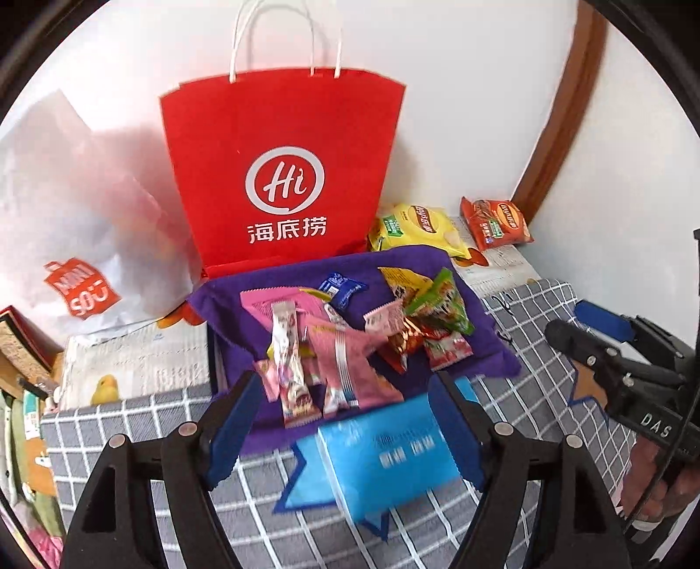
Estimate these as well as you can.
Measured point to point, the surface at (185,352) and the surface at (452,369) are 325 mm apart.
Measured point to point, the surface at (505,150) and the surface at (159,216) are 628 mm apart.
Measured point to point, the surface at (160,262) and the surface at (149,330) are 103 mm apart.
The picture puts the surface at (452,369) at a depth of 296 mm.
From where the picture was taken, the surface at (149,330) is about 295 mm away.
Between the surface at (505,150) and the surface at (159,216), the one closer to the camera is the surface at (159,216).
